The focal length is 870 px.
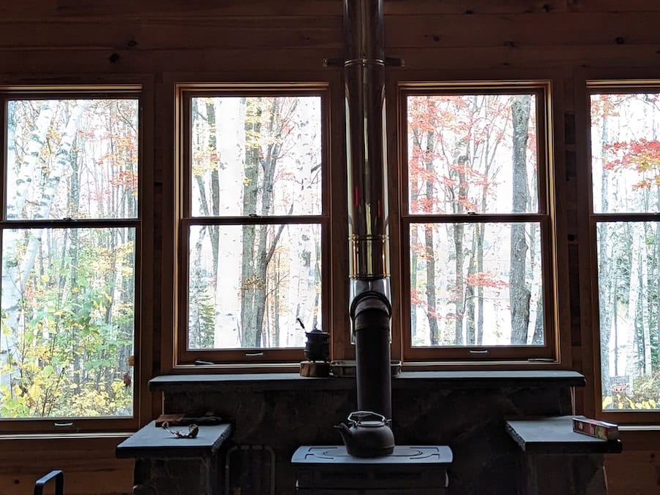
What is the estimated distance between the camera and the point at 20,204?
442 cm

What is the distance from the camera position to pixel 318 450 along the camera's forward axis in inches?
144

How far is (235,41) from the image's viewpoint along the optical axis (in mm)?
4343

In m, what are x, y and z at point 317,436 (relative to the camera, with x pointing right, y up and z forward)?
(-0.06, -0.88, 4.11)

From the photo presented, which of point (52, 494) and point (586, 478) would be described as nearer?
point (586, 478)

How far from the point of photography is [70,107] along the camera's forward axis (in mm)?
4433

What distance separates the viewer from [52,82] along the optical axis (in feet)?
14.3

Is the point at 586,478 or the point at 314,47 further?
the point at 314,47

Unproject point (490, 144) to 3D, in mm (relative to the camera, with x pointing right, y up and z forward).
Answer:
(815, 525, 4348)

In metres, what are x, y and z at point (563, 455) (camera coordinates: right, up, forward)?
(0.93, -0.83, 3.45)

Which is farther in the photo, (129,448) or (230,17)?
(230,17)

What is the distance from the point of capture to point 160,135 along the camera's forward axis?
14.2 ft

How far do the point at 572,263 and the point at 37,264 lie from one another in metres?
2.66

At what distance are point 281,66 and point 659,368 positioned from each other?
2.40m

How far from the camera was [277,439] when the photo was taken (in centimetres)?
412

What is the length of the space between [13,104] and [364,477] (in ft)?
8.46

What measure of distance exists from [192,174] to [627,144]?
221cm

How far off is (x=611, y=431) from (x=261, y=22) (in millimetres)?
2540

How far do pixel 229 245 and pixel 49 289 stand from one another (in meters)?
0.92

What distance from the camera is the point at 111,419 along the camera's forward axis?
4317mm

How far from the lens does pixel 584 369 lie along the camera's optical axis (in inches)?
166
